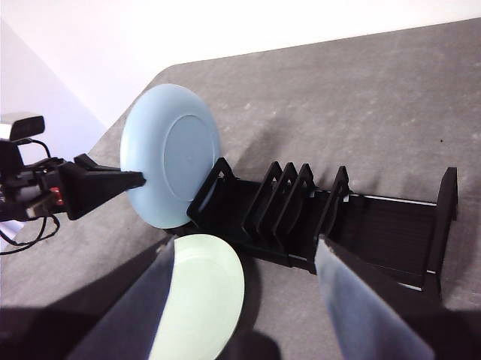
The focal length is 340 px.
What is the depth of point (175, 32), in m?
0.934
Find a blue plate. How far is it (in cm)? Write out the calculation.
Location: (170, 142)
Opposite edges: (138, 213), (193, 93)
Size in pixels = sqrt((193 - 138)^2 + (213 - 93)^2) = 132 px
Physical size: about 17.3 cm
Distance = focal length * physical size / size in pixels = 340 * 17.3 / 132 = 44.6 cm
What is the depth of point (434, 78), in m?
0.536
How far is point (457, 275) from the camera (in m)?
0.347
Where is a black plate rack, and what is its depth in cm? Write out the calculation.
Location: (273, 219)
Opposite edges: (203, 184), (448, 233)
Size in pixels = sqrt((448 - 203)^2 + (233 - 184)^2) = 250 px
Physical size: about 31.3 cm
Distance = focal length * physical size / size in pixels = 340 * 31.3 / 250 = 42.6 cm
